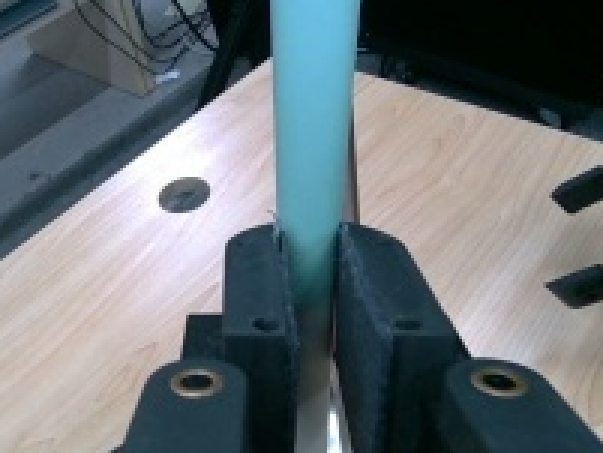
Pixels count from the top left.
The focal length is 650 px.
Looking at pixel [322, 262] and pixel [532, 169], the one further back is pixel [532, 169].
From the viewpoint of this photo, pixel [499, 58] is 1.203 m away.
Seen from the camera, pixel [241, 181] lies further off than pixel [562, 193] by about 0.128 m.
Comparing pixel [64, 442] with the handle @ [313, 64], the nearer to the camera is the handle @ [313, 64].
